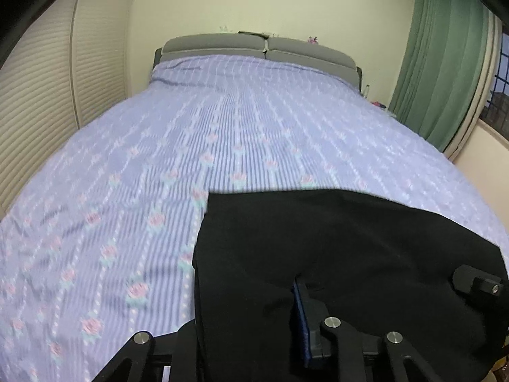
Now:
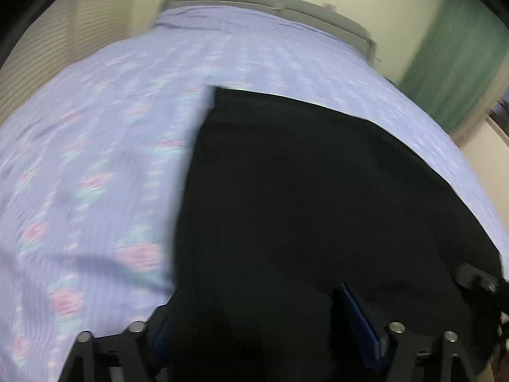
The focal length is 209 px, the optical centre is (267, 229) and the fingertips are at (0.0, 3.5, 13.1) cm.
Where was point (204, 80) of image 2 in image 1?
[206, 176]
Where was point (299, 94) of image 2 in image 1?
[291, 176]
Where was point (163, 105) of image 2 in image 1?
[175, 215]
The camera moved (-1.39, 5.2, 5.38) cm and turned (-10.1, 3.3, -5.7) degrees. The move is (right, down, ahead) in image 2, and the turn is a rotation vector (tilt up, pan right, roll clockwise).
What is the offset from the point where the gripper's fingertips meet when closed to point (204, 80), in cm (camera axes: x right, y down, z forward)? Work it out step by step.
In image 1: (206, 176)
Lens distortion: too large to triangulate
Depth by eye ~ 19.9 cm
Right of the camera ~ -7.8 cm
Down from the camera ~ -18.3 cm
Offset = (right, down, depth) - fingertips = (-7.8, -18.3, 19.9) - (0.0, 3.5, 13.1) = (-7.8, -21.8, 6.8) cm
Between the fingers? no
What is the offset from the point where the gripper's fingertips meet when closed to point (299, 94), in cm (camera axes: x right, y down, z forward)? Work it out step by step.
In image 1: (291, 176)
Lens distortion: too large to triangulate
Depth by eye ~ 23.2 cm
Right of the camera ~ 4.2 cm
Down from the camera ~ -17.8 cm
Offset = (right, down, depth) - fingertips = (4.2, -17.8, 23.2) - (0.0, 3.5, 13.1) = (4.2, -21.3, 10.1) cm
Between the fingers? no
